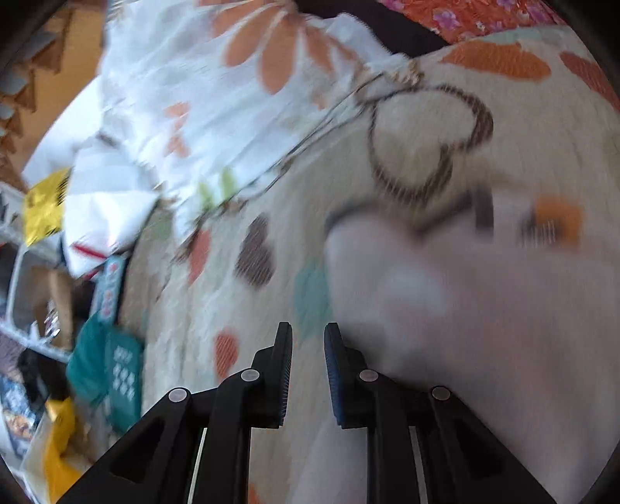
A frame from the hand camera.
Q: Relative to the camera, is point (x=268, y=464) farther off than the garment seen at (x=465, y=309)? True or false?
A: True.
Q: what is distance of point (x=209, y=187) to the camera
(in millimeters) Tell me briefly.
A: The distance from the camera to point (x=209, y=187) is 290 mm.
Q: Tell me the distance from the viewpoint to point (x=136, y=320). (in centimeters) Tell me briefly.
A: Measured from the camera, point (x=136, y=320) is 51.5 cm away.
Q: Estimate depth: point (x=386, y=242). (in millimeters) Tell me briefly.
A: Point (x=386, y=242) is at a depth of 131 mm.
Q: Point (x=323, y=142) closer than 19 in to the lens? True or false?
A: True.
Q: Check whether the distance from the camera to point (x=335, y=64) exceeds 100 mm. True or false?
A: True.
